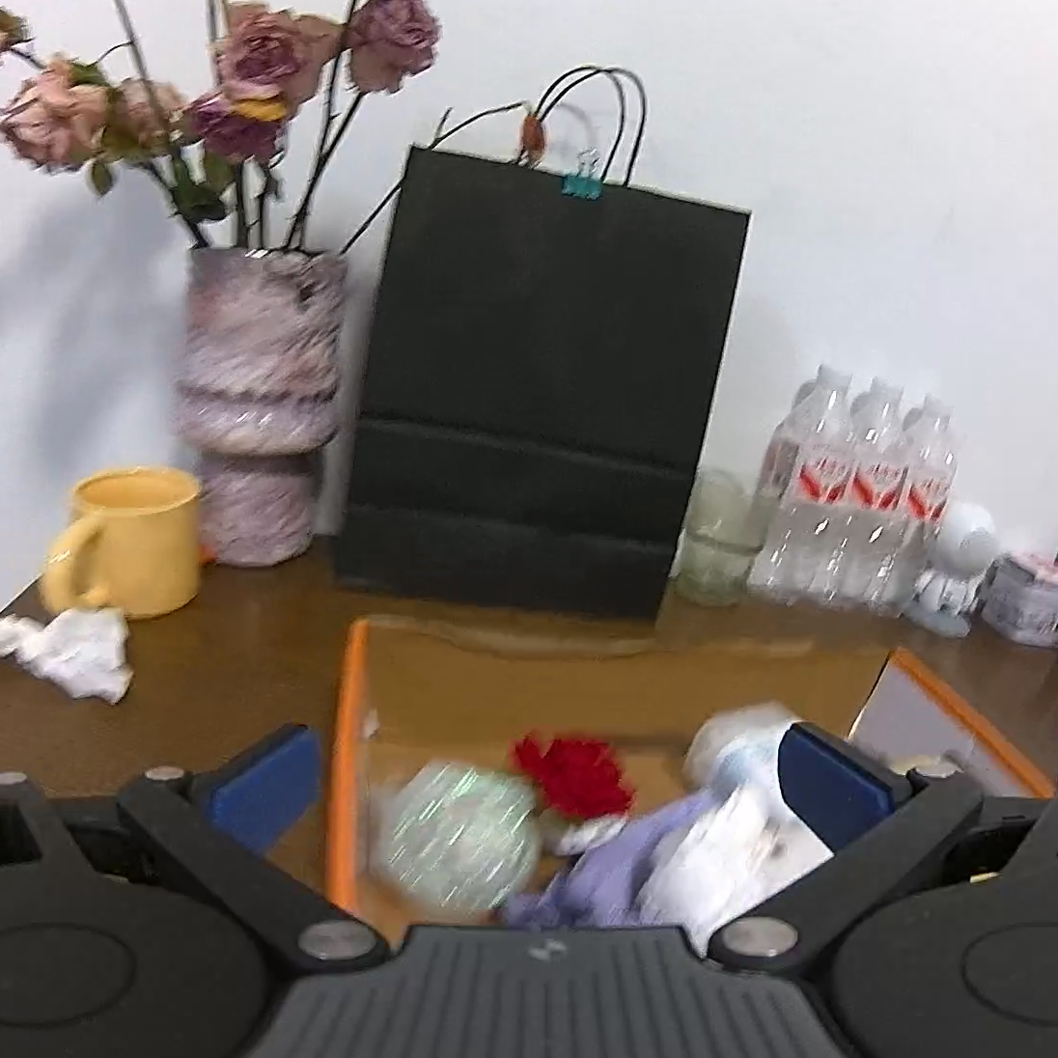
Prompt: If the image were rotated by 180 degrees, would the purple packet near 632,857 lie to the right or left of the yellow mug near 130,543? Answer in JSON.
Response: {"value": "left"}

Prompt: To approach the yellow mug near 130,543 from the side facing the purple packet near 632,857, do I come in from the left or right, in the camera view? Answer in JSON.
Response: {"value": "right"}

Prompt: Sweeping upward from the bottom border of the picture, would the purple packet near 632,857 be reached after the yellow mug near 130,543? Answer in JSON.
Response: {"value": "no"}

